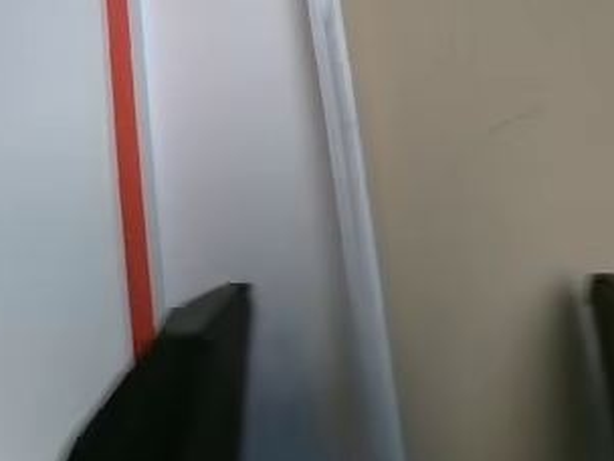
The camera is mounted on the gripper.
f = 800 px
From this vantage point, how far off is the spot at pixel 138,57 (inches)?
5.7
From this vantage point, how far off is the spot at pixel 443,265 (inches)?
5.1
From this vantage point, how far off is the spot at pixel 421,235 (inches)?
5.2
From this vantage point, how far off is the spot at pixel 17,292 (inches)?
5.4
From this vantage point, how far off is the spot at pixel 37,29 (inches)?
5.9
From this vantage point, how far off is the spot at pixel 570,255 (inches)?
5.0
